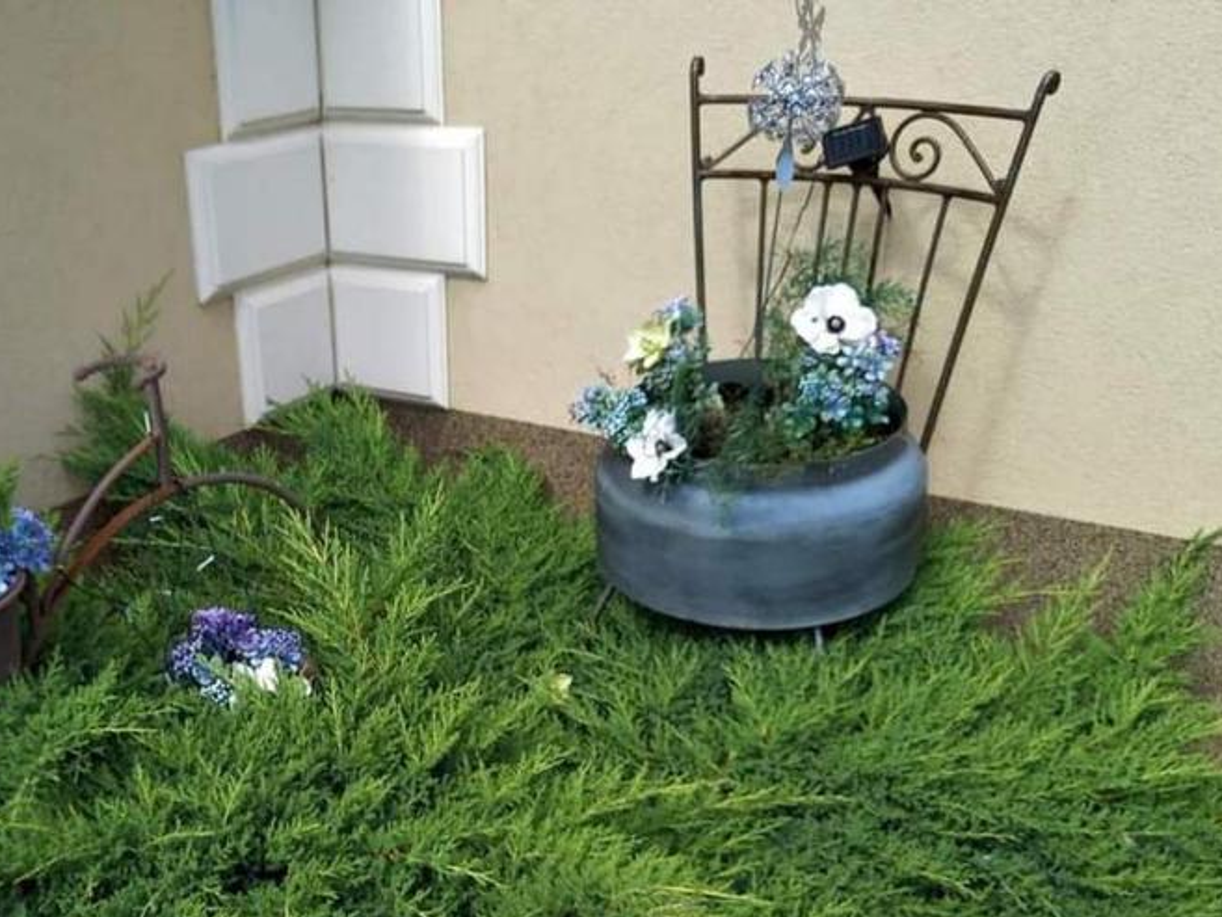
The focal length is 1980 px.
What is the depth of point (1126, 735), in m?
2.525
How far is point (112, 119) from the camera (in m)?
2.998
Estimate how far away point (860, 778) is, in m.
2.501
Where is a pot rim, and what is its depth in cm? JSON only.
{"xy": [789, 469], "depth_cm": 258.4}
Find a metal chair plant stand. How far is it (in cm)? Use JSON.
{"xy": [847, 497], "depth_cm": 258.1}
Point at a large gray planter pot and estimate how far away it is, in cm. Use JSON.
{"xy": [765, 538], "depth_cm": 258.9}
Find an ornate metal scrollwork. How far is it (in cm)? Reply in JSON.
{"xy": [880, 183], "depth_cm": 265.3}
